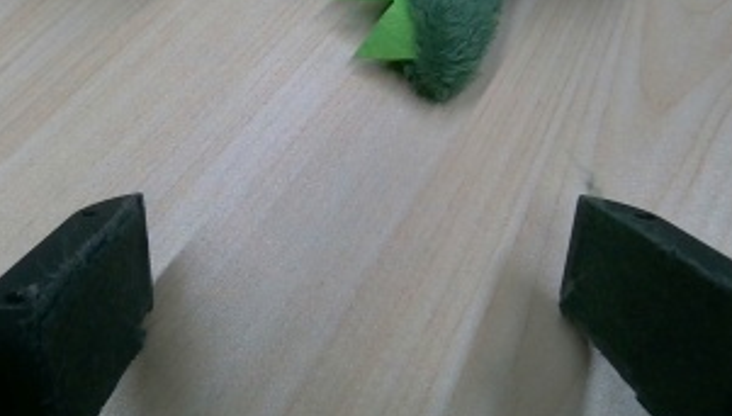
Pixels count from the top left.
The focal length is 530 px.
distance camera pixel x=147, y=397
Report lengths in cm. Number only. 9.3
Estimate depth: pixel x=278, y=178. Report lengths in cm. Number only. 11.5
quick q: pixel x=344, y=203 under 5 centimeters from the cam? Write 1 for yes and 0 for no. 0
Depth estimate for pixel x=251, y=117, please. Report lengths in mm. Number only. 121
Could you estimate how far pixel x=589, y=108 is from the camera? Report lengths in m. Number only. 0.131
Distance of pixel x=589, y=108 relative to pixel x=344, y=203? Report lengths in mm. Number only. 65
